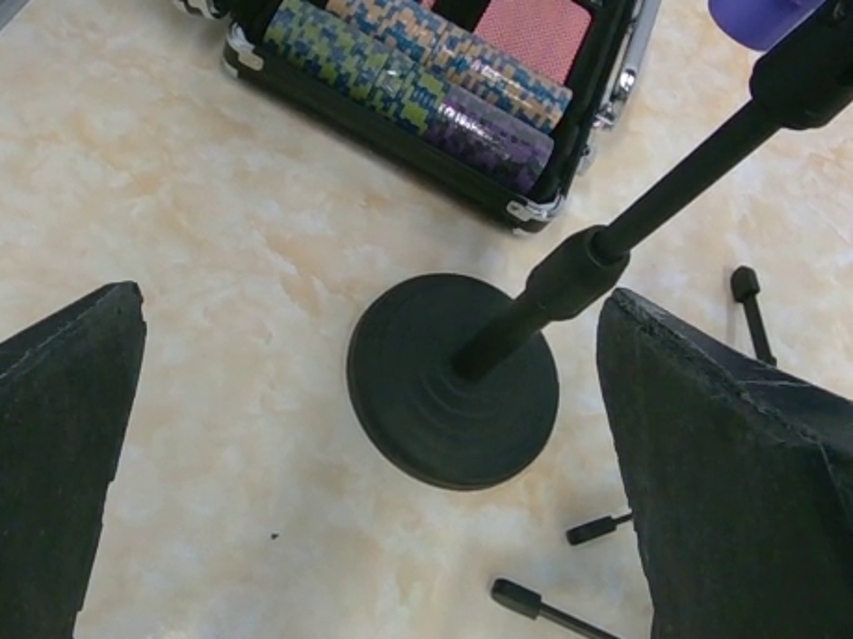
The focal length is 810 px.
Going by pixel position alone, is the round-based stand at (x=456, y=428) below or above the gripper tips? Below.
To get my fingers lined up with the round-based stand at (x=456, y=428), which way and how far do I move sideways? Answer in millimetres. 44 mm to the right.
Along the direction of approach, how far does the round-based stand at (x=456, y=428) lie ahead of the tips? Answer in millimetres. 83 mm.
